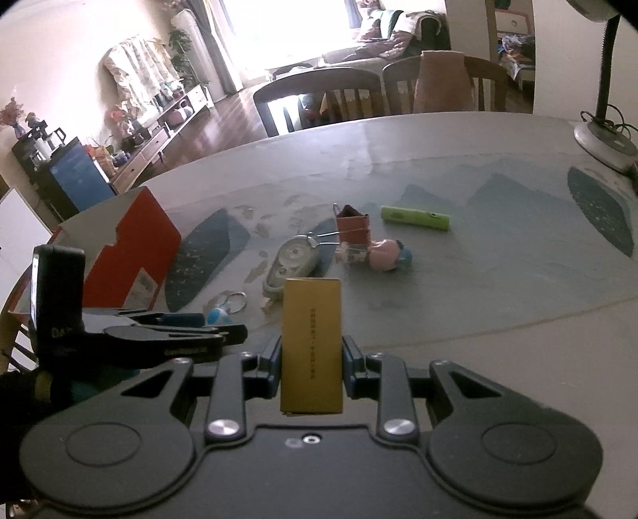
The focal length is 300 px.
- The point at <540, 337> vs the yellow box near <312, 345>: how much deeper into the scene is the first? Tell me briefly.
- Approximately 79 millimetres.
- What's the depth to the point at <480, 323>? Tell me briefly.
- 234 millimetres, roughly.
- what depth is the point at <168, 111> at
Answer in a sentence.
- That's 2948 millimetres.
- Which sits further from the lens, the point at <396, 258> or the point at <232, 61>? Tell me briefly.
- the point at <232, 61>
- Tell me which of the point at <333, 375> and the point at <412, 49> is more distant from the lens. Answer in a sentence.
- It would be the point at <412, 49>.
